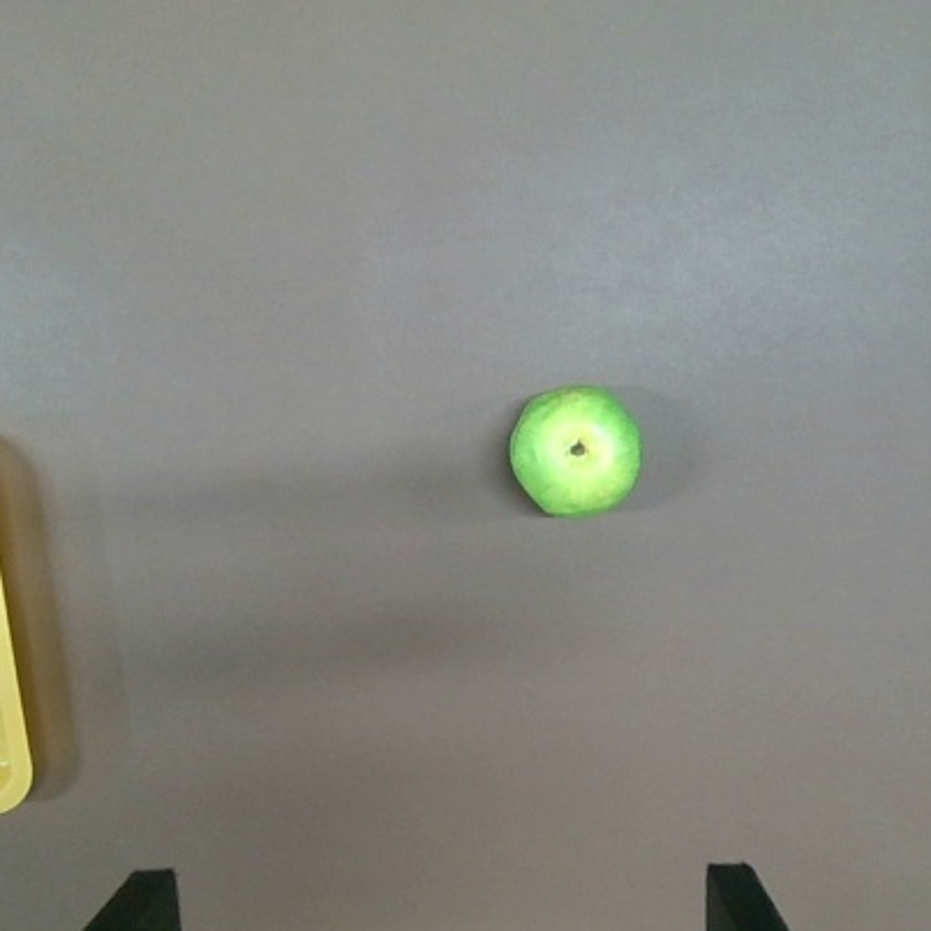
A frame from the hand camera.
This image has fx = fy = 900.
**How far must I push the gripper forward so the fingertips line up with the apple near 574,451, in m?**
approx. 0.349 m

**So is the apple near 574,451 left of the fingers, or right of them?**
right

